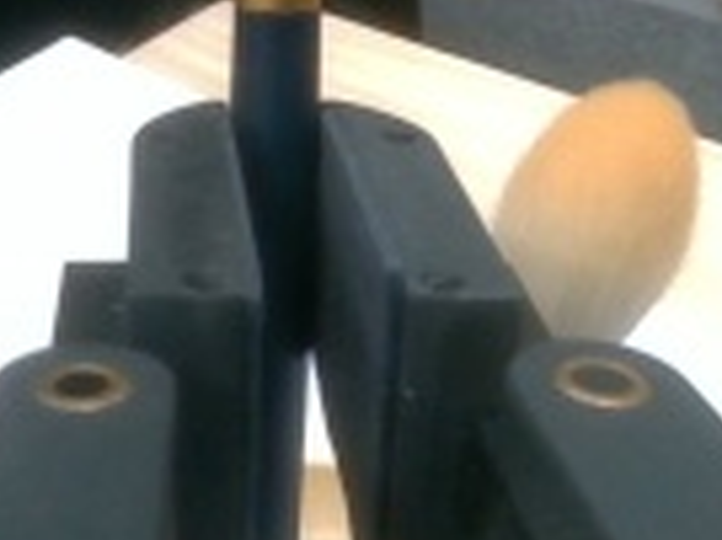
Q: What's the camera depth reading for point (131,82)?
A: 448 mm
Q: Any idea how far point (590,409) is from point (40,243)?
A: 328 mm
Q: Estimate the camera's range to point (590,409).
A: 72 mm
